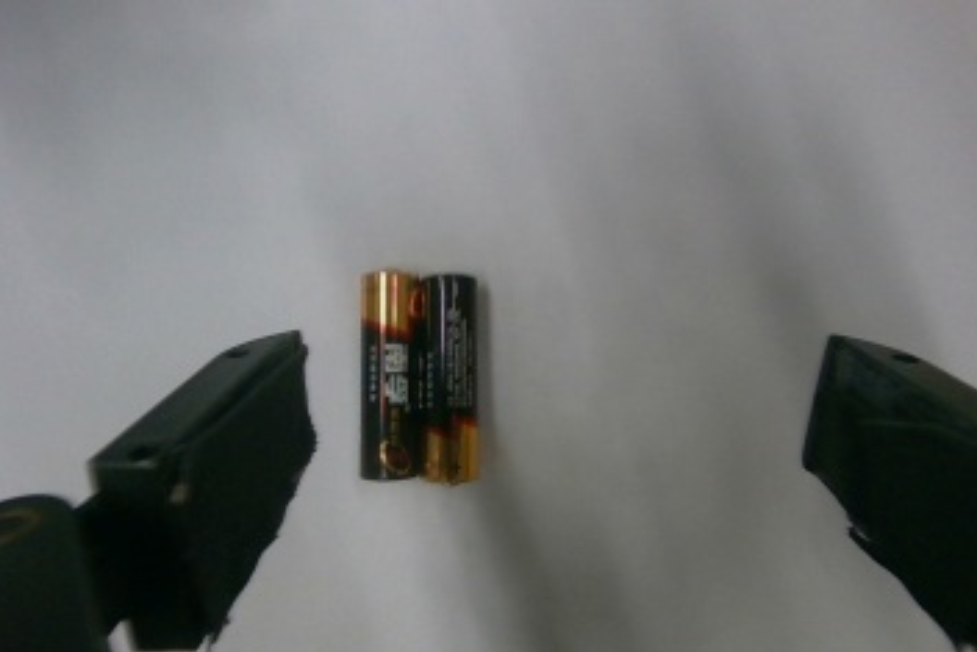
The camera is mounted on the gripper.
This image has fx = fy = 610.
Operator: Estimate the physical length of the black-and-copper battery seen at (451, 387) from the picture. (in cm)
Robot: About 4.9 cm.
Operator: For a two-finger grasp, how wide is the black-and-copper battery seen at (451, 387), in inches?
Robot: About 0.5 in.
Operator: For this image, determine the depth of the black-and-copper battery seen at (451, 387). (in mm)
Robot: About 142 mm.
